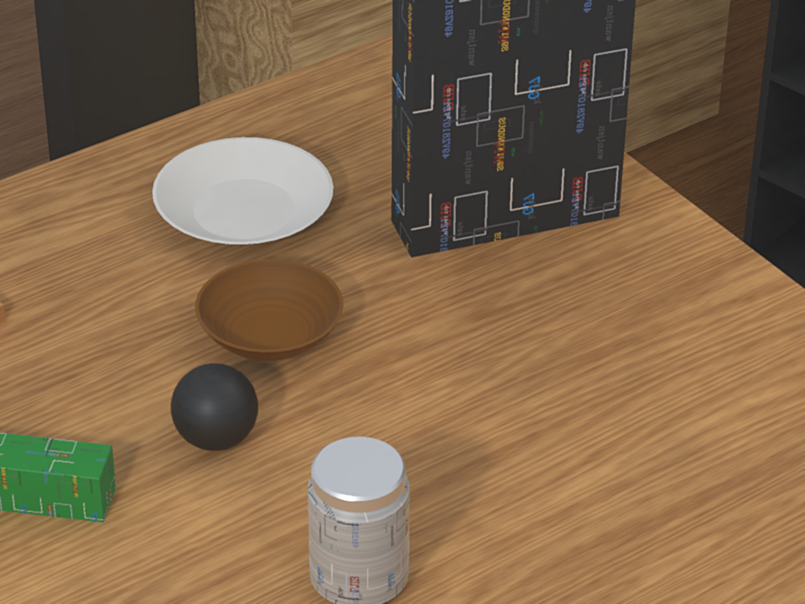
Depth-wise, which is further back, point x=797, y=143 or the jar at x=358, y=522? point x=797, y=143
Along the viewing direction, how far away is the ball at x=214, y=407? approx. 1.88 meters
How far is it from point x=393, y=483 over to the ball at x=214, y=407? approx. 0.20 meters
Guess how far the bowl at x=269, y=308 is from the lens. approx. 2.05 meters
